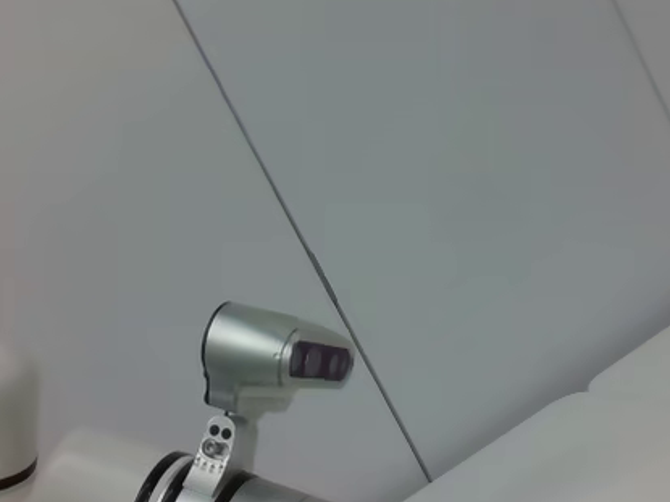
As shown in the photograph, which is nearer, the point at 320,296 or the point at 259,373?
the point at 259,373

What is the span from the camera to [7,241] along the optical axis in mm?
776

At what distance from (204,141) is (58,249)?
14.9 centimetres

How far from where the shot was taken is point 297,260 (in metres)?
0.855

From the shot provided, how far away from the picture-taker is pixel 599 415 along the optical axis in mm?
804

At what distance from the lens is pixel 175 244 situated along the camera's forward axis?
0.820 metres

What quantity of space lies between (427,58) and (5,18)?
1.189 ft

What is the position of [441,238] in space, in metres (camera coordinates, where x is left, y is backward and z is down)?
(-0.098, -0.899, -0.012)

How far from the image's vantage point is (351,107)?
0.870 m

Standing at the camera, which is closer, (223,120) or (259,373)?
(259,373)

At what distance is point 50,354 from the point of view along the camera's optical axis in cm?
78.7

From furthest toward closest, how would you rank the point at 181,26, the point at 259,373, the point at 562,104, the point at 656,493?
the point at 562,104 > the point at 181,26 > the point at 656,493 > the point at 259,373

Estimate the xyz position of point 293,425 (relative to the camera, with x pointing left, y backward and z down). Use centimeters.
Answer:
(3.7, -85.3, 15.2)

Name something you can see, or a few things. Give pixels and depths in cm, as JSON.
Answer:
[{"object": "grey panelled wall", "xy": [454, 105], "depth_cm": 90.2}]

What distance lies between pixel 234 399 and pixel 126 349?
1.175ft

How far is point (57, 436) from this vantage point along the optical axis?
31.02 inches

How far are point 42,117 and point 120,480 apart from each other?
415 millimetres

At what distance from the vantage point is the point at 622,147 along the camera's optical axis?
958mm
